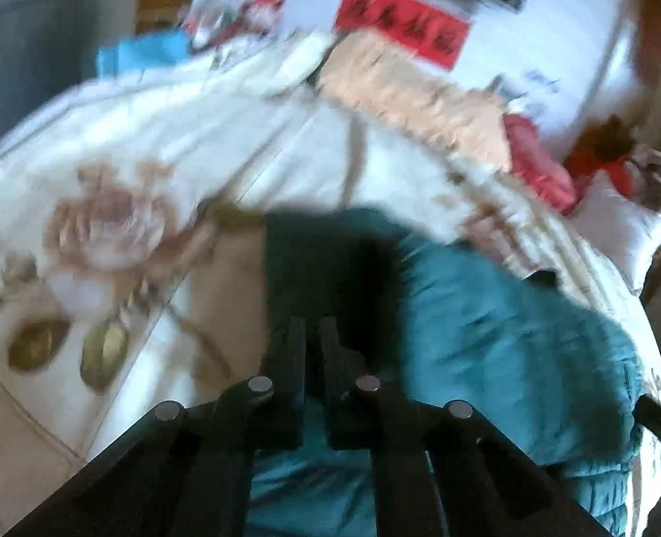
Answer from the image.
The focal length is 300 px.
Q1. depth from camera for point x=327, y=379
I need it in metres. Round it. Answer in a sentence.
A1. Looking through the camera, point x=327, y=379 is about 0.08 metres away.

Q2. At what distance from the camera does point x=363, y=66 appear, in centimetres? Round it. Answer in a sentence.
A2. Relative to the camera, point x=363, y=66 sits at a depth of 74 centimetres.

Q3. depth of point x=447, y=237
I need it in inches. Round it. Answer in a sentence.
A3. In this image, the depth of point x=447, y=237 is roughly 14 inches.

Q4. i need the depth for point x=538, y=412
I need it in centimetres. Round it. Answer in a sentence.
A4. In this image, the depth of point x=538, y=412 is roughly 13 centimetres.

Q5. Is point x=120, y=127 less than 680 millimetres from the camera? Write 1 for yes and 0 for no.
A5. 1

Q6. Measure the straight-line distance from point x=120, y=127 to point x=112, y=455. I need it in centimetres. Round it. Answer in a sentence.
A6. Going straight from point x=120, y=127 to point x=112, y=455 covers 44 centimetres.

